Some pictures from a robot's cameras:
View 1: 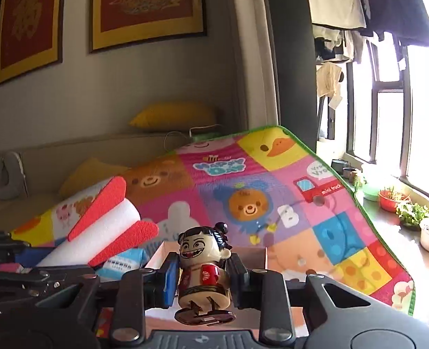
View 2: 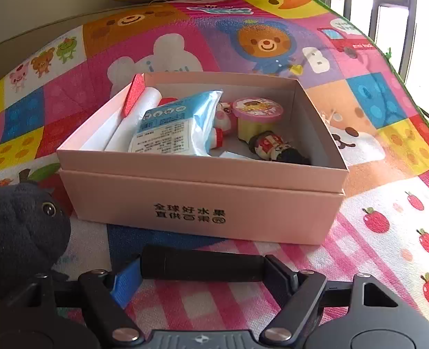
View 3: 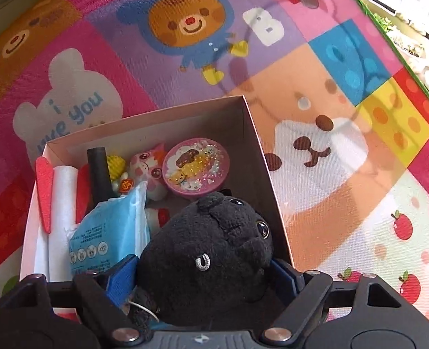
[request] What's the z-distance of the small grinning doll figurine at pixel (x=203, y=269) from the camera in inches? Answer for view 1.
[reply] 4.5
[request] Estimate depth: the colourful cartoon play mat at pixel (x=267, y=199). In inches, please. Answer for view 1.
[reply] 21.8
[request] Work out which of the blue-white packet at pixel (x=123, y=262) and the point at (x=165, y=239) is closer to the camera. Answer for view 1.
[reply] blue-white packet at pixel (x=123, y=262)
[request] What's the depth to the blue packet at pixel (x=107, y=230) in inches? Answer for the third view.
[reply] 6.3
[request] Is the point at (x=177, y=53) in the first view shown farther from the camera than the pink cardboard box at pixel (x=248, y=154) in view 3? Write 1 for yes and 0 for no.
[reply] 1
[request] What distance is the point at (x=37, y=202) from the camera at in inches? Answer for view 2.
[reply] 5.1
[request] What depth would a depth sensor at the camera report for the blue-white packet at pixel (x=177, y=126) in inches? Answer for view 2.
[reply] 7.8
